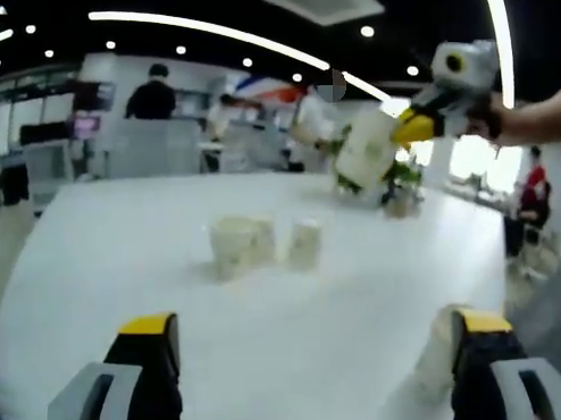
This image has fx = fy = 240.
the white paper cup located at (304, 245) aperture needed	0.054 m
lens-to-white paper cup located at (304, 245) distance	0.394 m
